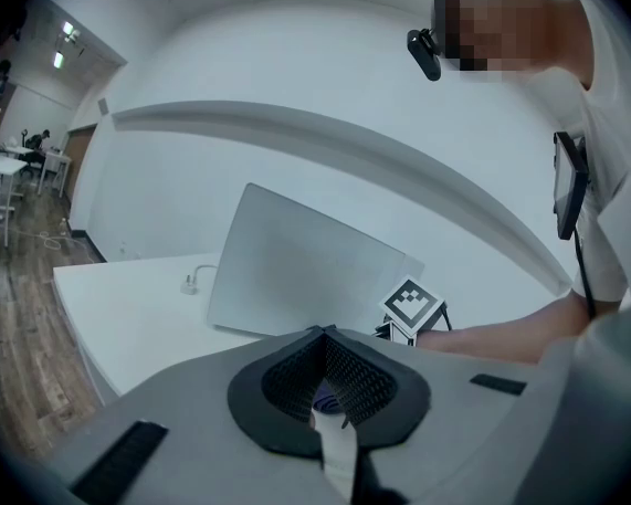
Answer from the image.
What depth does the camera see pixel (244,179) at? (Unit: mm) The depth is 843 mm.
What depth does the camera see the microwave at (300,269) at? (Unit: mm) The depth is 287 mm.
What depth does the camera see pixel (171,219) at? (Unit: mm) The depth is 923 mm.
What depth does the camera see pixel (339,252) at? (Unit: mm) The depth is 305 mm.
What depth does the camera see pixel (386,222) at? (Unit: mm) The depth is 777 mm.
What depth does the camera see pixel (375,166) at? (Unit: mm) The depth is 763 mm.
